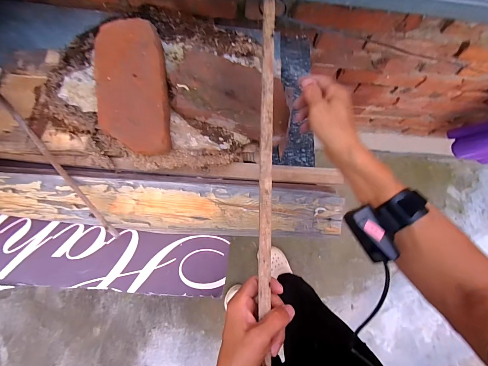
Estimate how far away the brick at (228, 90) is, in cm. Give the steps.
Edges: (169, 75), (288, 116)
Actual span ≈ 22.8 cm
Span in the image = √((288 - 169)² + (116 - 75)²) = 126 px
Focal length ≈ 270 px
Depth = focal length × actual span / span in the image = 270 × 22.8 / 126 = 48.9 cm
